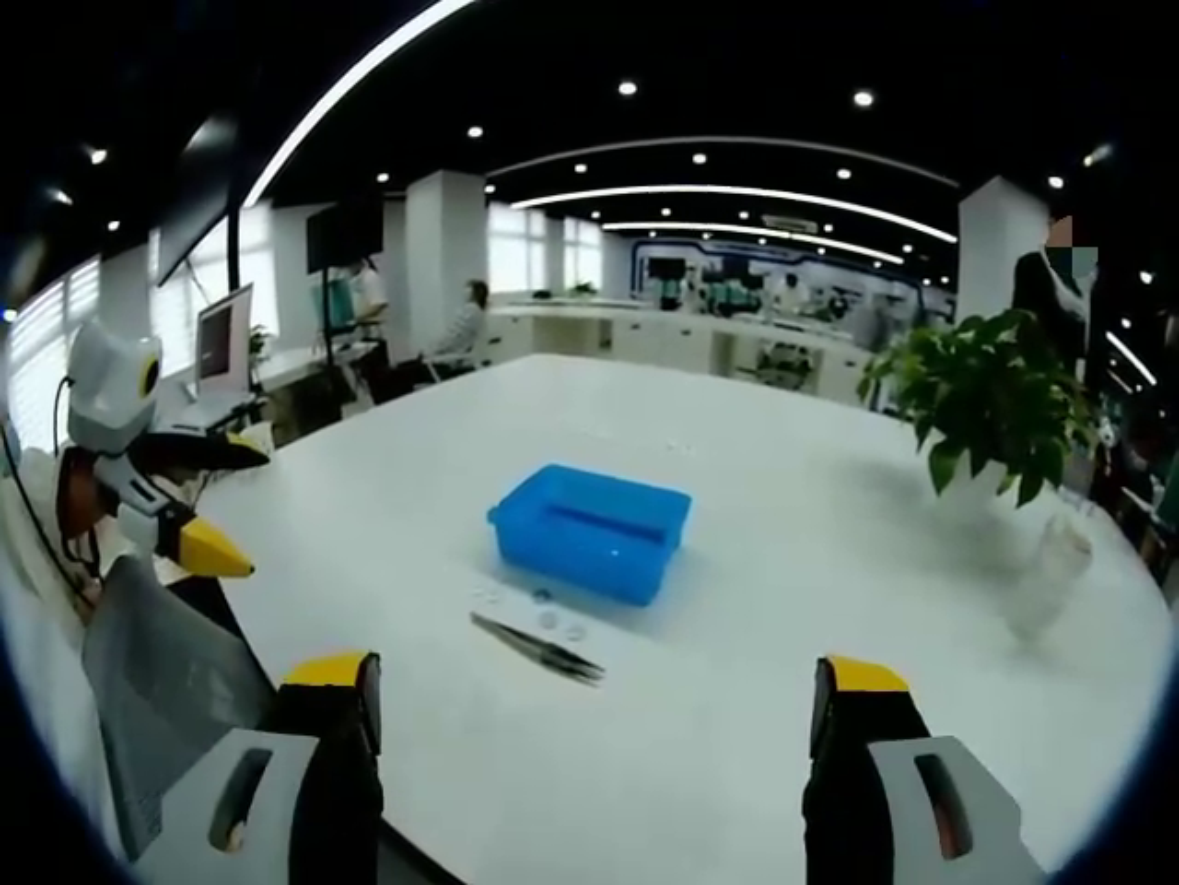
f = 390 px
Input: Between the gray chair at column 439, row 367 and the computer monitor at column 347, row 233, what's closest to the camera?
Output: the computer monitor
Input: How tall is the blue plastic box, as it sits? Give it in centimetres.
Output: approximately 4.9 cm
